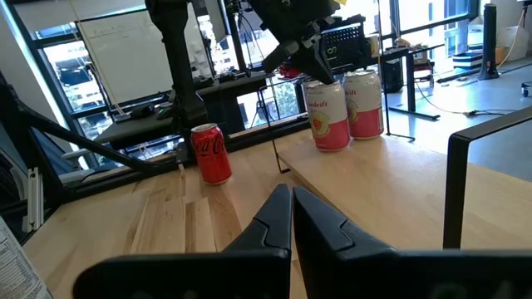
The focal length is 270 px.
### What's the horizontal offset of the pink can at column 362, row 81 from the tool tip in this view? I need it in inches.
right 5.8 inches

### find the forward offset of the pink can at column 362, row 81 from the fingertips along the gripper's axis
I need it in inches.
15.2 inches

